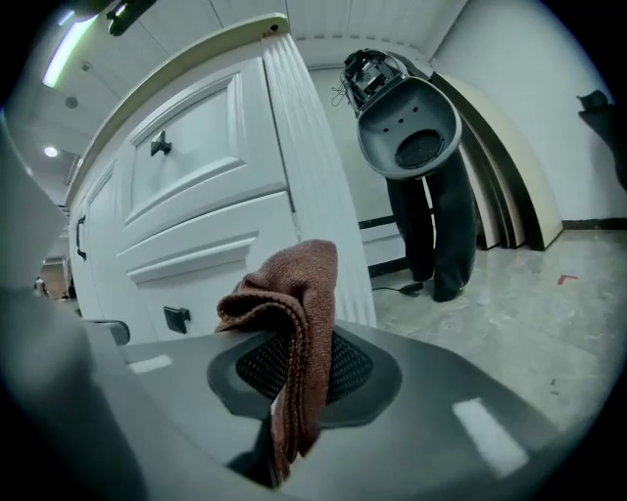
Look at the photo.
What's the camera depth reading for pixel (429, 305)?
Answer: Maybe 505 millimetres.
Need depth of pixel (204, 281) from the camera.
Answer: Its depth is about 127 millimetres.
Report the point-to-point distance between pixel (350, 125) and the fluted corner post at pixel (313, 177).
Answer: approx 1646 millimetres
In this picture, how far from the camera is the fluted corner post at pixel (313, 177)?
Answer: Maybe 119 millimetres.
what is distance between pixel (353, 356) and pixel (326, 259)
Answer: ~58 millimetres
